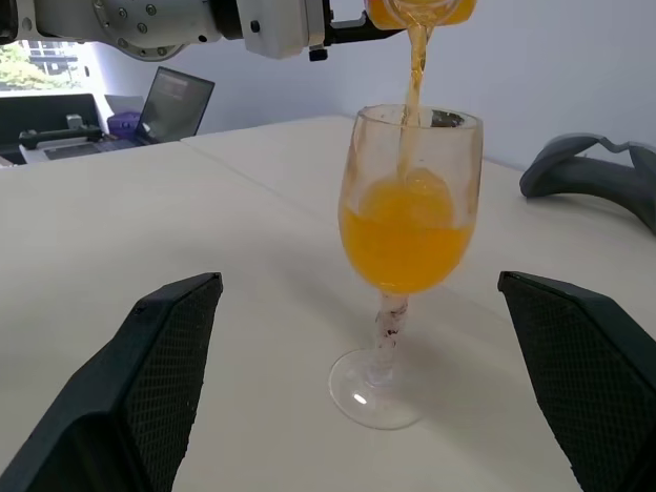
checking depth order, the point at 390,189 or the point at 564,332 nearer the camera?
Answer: The point at 564,332
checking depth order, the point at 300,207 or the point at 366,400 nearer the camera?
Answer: The point at 366,400
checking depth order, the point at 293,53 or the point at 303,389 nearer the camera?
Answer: The point at 293,53
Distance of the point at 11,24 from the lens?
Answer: 0.218 m
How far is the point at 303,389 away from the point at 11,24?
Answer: 0.262 m
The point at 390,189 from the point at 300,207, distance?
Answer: 0.313 m
